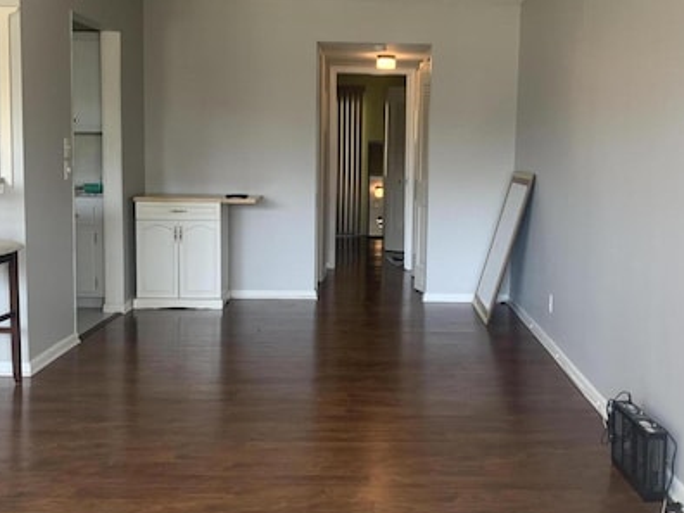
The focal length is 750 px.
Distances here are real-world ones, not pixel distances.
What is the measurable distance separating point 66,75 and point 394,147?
538cm

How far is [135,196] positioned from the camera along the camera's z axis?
593cm

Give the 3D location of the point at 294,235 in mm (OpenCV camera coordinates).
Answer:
(-389, -175, 6304)

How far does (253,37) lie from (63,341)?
2.83 meters

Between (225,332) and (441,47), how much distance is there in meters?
2.85

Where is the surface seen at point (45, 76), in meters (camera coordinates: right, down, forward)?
(-1.64, -1.00, 4.30)

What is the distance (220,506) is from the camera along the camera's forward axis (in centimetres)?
270

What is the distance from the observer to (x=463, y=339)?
16.5 feet

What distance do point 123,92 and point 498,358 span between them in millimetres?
3320

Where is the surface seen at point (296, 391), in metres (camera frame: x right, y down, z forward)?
(-0.23, 0.69, 3.93)

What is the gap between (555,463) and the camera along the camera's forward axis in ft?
9.88

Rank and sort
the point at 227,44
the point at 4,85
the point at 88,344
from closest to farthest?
the point at 4,85, the point at 88,344, the point at 227,44

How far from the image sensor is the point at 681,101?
2.67 m

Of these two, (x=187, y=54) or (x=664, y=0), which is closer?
(x=664, y=0)

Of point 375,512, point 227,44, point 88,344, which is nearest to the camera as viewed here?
point 375,512

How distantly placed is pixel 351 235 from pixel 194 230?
5.06m

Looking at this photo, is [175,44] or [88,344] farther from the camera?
[175,44]

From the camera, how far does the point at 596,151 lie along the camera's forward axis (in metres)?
3.79

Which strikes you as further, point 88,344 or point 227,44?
point 227,44

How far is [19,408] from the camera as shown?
3706 millimetres

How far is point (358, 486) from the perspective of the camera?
9.31 feet

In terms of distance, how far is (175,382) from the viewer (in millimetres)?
4098

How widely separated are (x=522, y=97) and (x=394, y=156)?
12.1 ft
